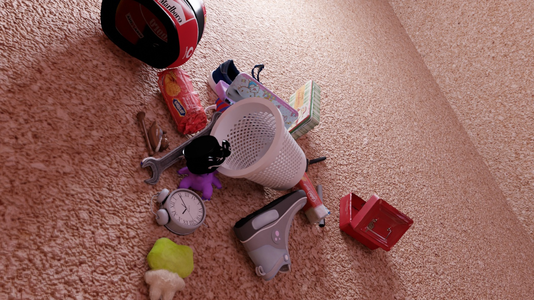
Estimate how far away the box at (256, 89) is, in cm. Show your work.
Opposite edges: (219, 81), (293, 122)
Physical span across the line of sight ≈ 21.6 cm
Span in the image = √((293 - 219)² + (122 - 81)²) = 85 px
Focal length ≈ 380 px
Depth = focal length × physical span / span in the image = 380 × 21.6 / 85 = 96.6 cm
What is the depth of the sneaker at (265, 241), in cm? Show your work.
Opposite edges: (235, 234), (306, 197)
Physical span across the line of sight ≈ 19.4 cm
Span in the image = √((306 - 235)² + (234 - 197)²) = 80 px
Depth = focal length × physical span / span in the image = 380 × 19.4 / 80 = 92.1 cm
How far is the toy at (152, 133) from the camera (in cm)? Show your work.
Opposite edges: (139, 111), (153, 155)
Physical span across the line of sight ≈ 10.3 cm
Span in the image = √((153 - 139)² + (155 - 111)²) = 46 px
Depth = focal length × physical span / span in the image = 380 × 10.3 / 46 = 85.1 cm
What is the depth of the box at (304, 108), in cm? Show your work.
Opposite edges: (306, 82), (304, 134)
Physical span across the line of sight ≈ 16.8 cm
Span in the image = √((306 - 304)² + (134 - 82)²) = 52 px
Depth = focal length × physical span / span in the image = 380 × 16.8 / 52 = 122.8 cm
